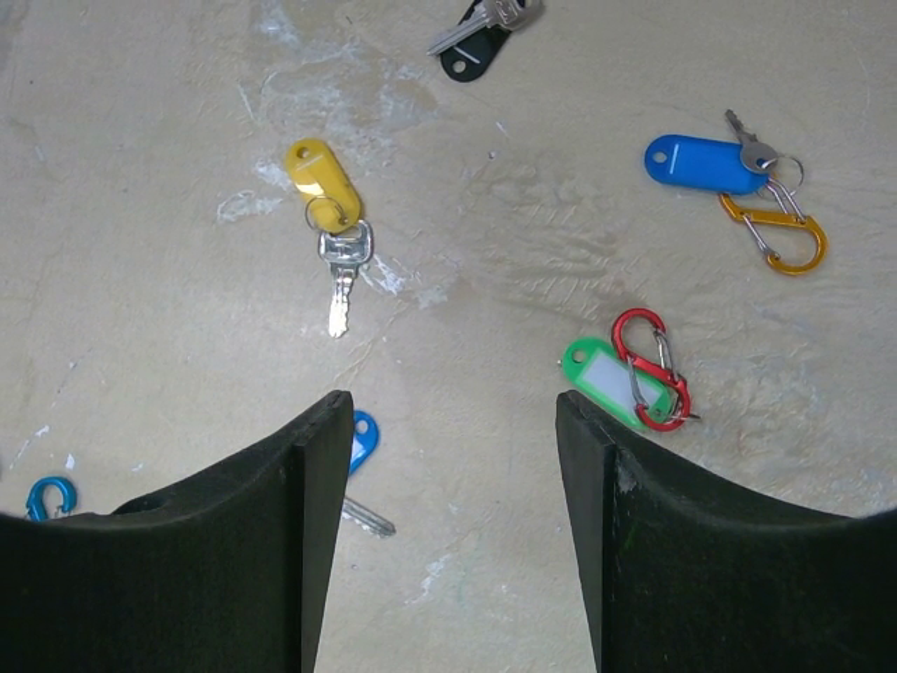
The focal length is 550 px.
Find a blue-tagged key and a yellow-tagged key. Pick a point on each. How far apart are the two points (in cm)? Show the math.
Blue-tagged key: at (677, 160), depth ≈ 22.7 cm
Yellow-tagged key: at (331, 199), depth ≈ 24.4 cm
Offset in the image plane ≈ 14.8 cm
Depth offset = 24.4 − 22.7 = 1.7 cm
Total distance = √(offset in the image plane² + depth offset²) = √(14.8² + 1.7²) = 14.9 cm
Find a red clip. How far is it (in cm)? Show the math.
Pixel: (665, 372)
Edges: (631, 310), (672, 430)
Span in pixels = √((672 − 631)² + (430 − 310)²) = 127 px
Actual span ≈ 5.1 cm
Depth = focal length × actual span / span in pixels = 550 × 5.1 / 127 = 22.1 cm
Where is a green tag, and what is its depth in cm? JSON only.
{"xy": [593, 368], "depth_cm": 23.0}
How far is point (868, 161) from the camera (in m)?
0.220
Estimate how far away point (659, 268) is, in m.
0.231
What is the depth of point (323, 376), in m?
0.252
